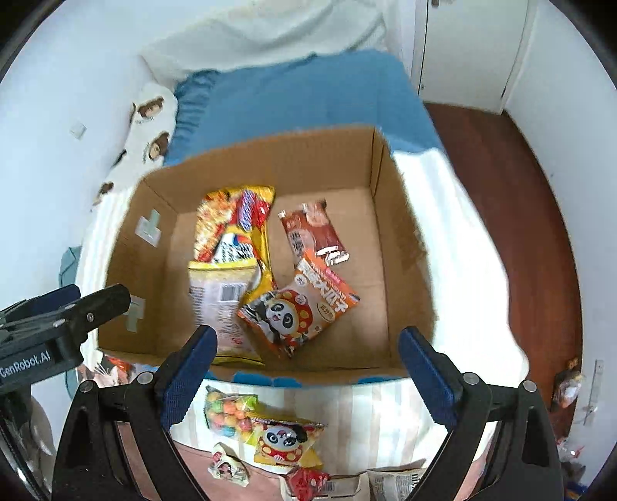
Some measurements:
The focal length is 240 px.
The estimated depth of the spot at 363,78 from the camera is 83cm.
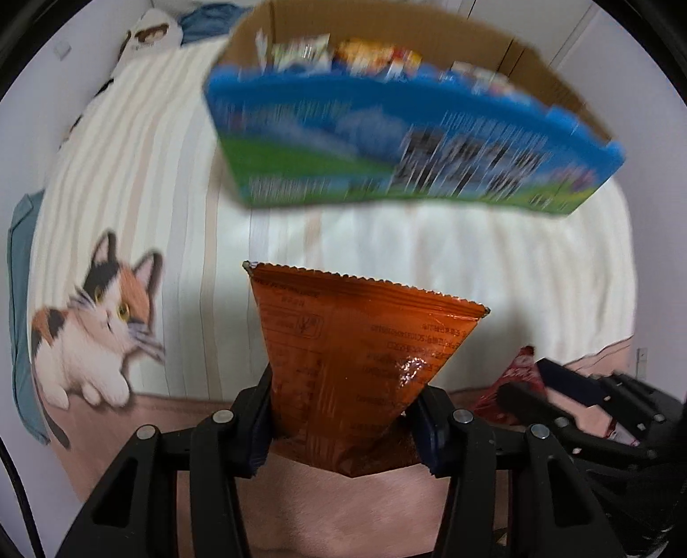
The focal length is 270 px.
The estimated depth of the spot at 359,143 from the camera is 14cm.
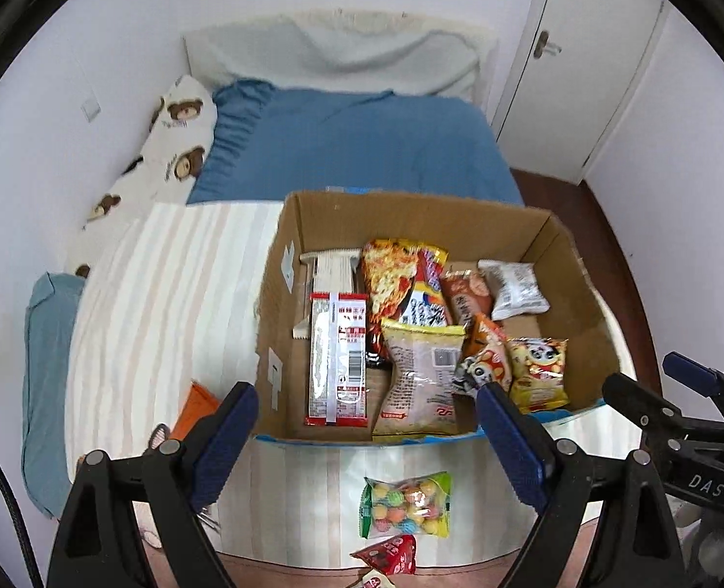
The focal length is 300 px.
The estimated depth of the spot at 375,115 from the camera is 110cm.
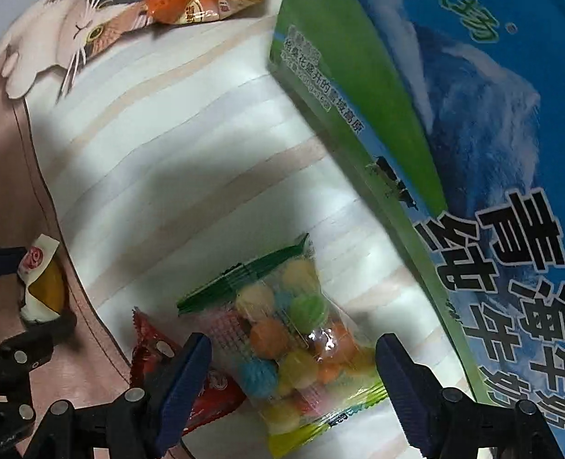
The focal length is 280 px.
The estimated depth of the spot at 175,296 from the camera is 12cm.
